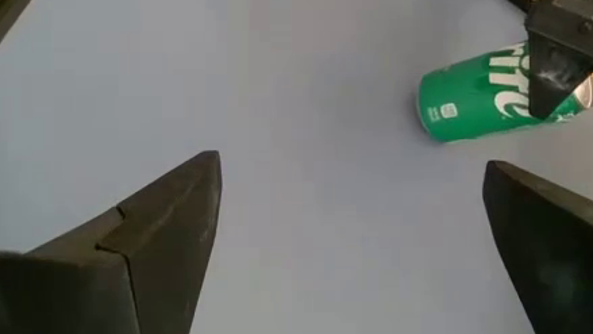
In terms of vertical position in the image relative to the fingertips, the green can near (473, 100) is further up.
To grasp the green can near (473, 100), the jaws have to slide right.
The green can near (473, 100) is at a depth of 13.0 in.
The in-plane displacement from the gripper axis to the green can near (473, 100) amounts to 4.2 in right and 2.3 in down.
